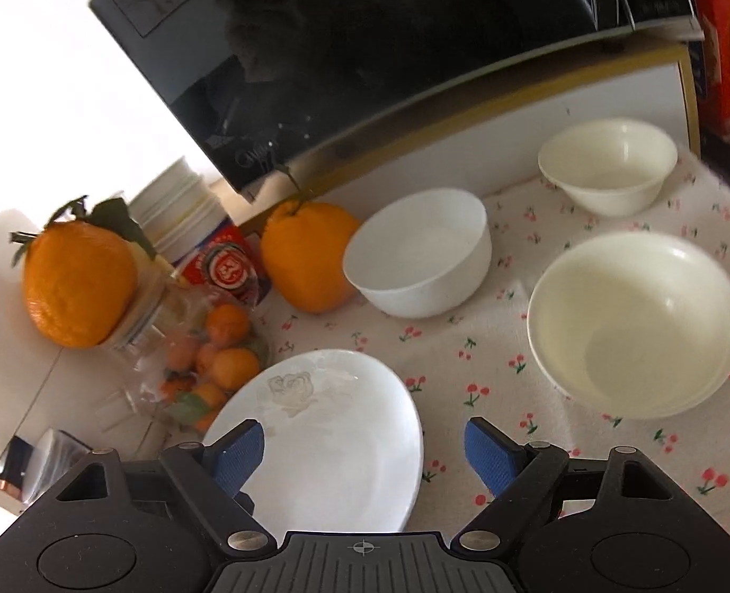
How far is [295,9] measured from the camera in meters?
0.233

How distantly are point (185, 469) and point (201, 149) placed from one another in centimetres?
29.7

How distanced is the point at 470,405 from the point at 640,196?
0.190 metres

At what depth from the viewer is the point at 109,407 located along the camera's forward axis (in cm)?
27.0

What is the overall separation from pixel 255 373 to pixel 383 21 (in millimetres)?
296

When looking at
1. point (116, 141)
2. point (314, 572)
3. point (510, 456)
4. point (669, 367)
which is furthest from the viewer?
point (116, 141)

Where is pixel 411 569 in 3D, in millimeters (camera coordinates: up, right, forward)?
(-39, 7, 47)

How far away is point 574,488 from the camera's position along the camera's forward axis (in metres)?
0.074

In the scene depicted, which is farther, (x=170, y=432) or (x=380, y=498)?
(x=170, y=432)

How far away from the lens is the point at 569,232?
0.275 m

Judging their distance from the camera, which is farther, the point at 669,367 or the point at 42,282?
the point at 42,282

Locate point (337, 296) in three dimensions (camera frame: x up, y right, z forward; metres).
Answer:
(0.000, -0.023, 0.329)

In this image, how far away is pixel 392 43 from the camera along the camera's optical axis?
0.251 metres

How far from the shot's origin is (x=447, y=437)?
21.5 centimetres

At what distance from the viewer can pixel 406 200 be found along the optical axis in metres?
0.320

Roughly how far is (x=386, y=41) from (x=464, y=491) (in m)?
0.302

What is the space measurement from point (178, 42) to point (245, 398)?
289mm

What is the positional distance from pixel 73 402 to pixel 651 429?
41.9cm

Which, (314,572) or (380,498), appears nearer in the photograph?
(314,572)

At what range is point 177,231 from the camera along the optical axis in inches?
12.94

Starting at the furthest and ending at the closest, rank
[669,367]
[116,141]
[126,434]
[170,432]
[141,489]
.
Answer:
[116,141] > [170,432] > [126,434] > [669,367] > [141,489]

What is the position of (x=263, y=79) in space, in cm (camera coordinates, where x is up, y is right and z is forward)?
(17.0, -7.8, 26.8)

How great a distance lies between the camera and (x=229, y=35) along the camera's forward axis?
24.1 cm
